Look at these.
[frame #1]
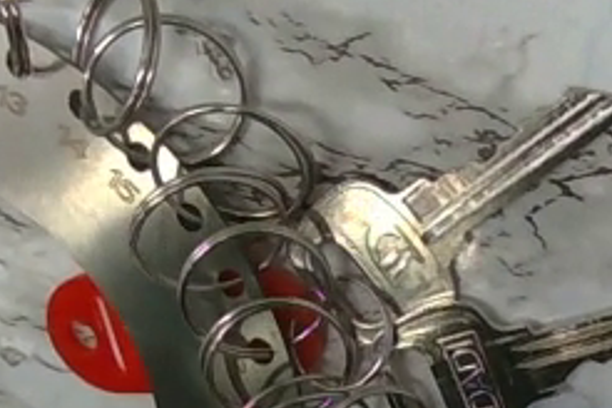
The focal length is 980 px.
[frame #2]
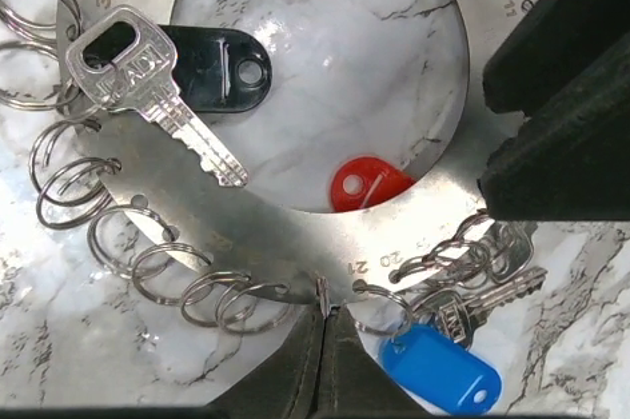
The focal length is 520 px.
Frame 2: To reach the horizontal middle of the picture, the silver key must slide right.
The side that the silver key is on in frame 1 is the right.
